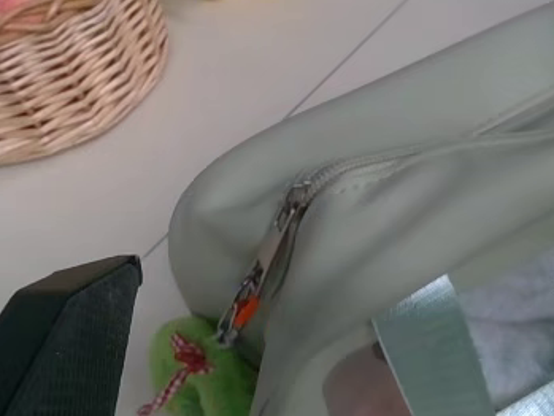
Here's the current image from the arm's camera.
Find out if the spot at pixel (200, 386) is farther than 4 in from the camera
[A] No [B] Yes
B
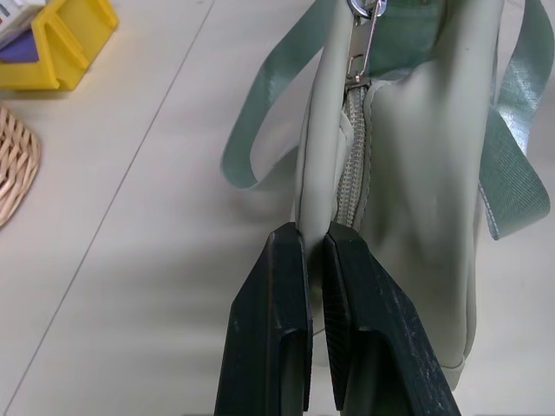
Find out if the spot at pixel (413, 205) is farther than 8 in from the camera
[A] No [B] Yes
A
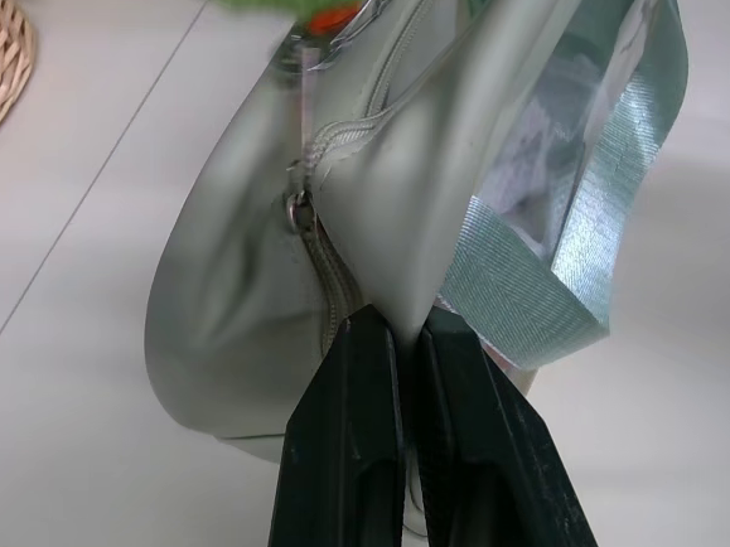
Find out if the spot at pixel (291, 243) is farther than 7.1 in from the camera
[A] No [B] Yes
A
